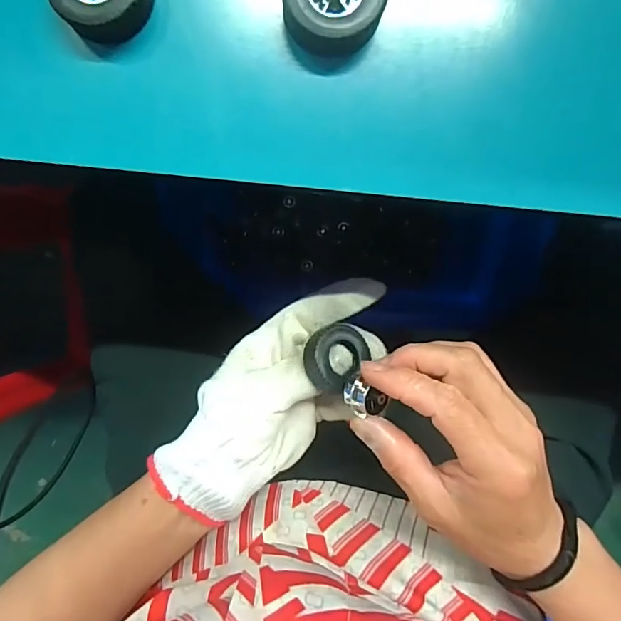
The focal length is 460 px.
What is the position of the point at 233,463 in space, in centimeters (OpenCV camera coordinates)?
(-4.3, 8.4, 25.7)

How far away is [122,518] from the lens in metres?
0.273

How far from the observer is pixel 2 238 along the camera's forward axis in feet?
1.905

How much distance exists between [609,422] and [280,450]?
14.57 inches

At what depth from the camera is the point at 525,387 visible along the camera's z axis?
0.721 metres

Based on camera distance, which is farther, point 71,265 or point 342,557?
point 71,265

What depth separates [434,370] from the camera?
23.6 centimetres

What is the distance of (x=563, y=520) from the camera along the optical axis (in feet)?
0.842

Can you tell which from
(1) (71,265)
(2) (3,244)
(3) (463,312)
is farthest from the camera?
(3) (463,312)

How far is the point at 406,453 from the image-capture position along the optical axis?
24.1 centimetres

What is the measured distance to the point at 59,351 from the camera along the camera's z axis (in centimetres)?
70.3

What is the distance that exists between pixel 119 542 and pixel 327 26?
28.7 centimetres

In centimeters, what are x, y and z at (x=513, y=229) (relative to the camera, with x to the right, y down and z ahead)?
(29.3, -12.0, 70.3)

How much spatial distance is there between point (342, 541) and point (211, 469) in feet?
0.299

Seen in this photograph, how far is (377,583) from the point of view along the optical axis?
0.267m

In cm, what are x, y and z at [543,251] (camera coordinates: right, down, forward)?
(32.5, -8.6, 68.9)

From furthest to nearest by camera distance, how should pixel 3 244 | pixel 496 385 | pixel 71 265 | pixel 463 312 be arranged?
pixel 463 312, pixel 71 265, pixel 3 244, pixel 496 385

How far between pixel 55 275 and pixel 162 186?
23.3cm

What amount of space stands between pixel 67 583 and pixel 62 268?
1.744ft

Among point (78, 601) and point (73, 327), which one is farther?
point (73, 327)

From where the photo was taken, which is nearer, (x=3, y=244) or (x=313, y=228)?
(x=3, y=244)

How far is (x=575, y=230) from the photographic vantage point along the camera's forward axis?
0.662 metres

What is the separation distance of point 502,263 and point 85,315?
0.657 meters
